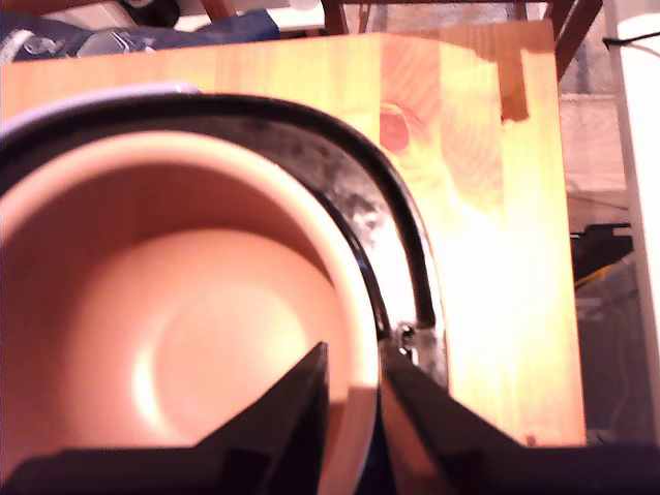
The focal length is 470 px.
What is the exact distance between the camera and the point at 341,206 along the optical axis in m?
0.175

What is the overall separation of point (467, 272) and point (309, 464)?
0.233 m

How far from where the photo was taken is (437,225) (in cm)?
32.1

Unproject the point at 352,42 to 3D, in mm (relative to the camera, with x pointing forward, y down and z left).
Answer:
(360, -157, -17)

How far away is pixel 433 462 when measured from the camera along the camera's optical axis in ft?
0.250

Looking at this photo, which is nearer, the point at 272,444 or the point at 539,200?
the point at 272,444

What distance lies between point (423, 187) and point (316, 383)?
244mm

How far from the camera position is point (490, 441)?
3.04 inches

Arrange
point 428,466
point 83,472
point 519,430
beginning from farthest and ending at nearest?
point 519,430, point 428,466, point 83,472

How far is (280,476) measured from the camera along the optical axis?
0.264ft

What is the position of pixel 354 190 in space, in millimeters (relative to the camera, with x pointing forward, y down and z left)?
(176, -21, -9)

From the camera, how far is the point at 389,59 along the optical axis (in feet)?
1.156

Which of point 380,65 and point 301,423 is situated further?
point 380,65

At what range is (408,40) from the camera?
355mm

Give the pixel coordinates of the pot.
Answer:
(176, 311)

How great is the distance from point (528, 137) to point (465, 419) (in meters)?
0.286

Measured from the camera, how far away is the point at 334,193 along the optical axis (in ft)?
0.580

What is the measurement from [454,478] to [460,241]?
263 millimetres
